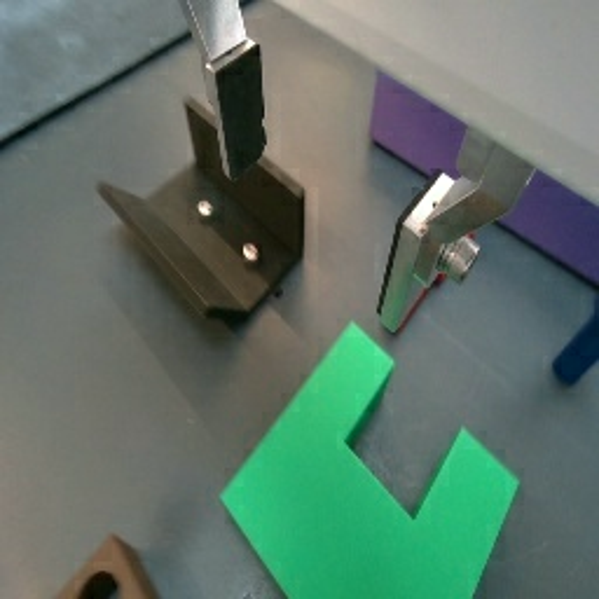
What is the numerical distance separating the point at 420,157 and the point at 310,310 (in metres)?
0.143

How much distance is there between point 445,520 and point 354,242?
159 millimetres

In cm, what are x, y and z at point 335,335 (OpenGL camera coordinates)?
(2.8, -1.8, -24.2)

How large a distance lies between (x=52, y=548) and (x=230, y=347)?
0.122 m

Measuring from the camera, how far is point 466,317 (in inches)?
9.74

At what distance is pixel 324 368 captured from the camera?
19.7 centimetres

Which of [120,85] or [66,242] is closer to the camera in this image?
[66,242]

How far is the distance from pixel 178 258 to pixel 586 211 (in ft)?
0.873

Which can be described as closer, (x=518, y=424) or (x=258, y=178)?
(x=518, y=424)

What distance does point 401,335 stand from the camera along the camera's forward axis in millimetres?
240

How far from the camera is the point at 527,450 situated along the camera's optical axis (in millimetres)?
206

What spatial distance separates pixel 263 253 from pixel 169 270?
0.228 ft

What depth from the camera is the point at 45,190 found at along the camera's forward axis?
0.306 meters

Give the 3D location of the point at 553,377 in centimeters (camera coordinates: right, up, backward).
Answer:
(16.3, -3.7, -22.7)

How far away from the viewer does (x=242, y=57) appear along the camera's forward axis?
0.506 ft

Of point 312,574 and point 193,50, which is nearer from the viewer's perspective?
point 312,574

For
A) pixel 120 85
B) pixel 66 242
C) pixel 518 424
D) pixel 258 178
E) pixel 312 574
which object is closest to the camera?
pixel 312 574

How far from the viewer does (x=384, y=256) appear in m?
0.272

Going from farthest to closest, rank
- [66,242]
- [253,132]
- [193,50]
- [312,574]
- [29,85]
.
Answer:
[193,50], [29,85], [66,242], [253,132], [312,574]

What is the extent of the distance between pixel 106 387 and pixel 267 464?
117mm

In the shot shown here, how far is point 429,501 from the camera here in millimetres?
166

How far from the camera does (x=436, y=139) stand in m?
0.285

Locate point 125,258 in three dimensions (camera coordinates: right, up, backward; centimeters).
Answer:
(-12.6, 2.3, -27.2)
